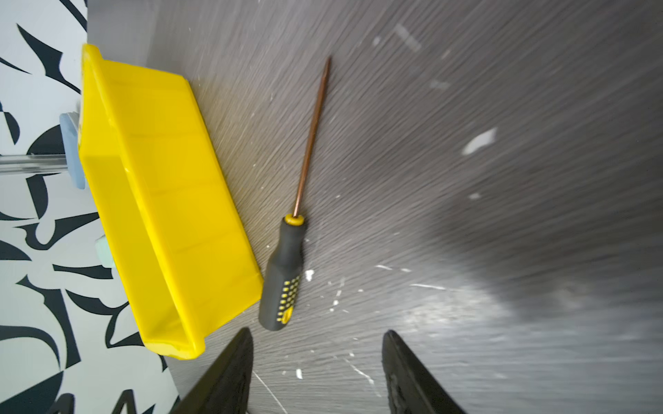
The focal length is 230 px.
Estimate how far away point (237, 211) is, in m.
0.230
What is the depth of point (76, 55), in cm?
45.5
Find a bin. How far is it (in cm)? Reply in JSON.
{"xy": [161, 179], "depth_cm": 18.8}
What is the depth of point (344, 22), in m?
0.122
